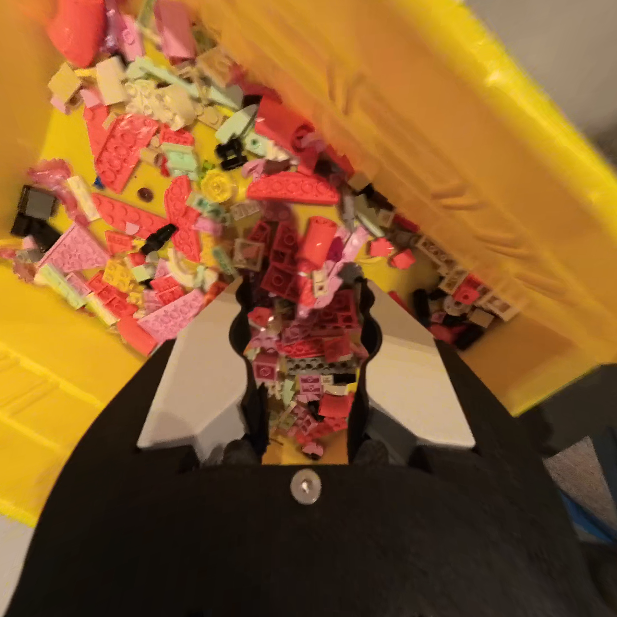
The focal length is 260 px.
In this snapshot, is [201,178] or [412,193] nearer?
[412,193]

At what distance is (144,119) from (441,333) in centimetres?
20.0

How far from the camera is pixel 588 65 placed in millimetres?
113

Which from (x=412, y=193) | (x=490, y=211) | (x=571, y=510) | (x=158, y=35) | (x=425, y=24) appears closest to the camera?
(x=425, y=24)

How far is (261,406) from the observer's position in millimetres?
182

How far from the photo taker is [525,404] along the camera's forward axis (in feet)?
0.407

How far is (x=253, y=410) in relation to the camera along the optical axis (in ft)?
0.239

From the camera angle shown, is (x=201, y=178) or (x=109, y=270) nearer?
(x=201, y=178)

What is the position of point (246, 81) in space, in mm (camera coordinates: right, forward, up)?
(-28, 117, 102)

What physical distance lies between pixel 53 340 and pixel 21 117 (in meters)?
0.118

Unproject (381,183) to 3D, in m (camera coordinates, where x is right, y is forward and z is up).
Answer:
(0.033, 0.118, 0.056)

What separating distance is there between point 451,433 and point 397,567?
3.2cm

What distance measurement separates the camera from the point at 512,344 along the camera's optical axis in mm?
141

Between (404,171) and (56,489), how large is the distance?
0.402ft

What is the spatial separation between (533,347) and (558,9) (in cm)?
14.6

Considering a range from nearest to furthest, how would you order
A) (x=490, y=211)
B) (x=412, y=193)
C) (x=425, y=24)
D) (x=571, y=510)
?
1. (x=425, y=24)
2. (x=490, y=211)
3. (x=412, y=193)
4. (x=571, y=510)

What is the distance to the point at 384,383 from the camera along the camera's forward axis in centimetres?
7.6

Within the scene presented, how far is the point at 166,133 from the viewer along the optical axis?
0.438 ft

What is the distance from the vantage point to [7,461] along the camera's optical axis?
4.70 inches

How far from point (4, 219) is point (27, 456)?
0.131 metres

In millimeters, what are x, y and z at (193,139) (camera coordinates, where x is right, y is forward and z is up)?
(-59, 135, 87)

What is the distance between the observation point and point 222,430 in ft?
0.215

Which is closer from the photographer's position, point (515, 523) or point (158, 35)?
point (515, 523)
